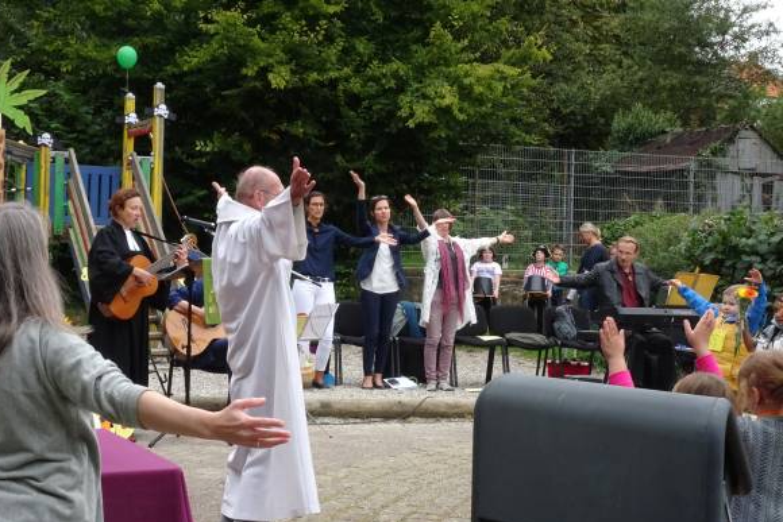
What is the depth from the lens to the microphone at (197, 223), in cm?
975.8
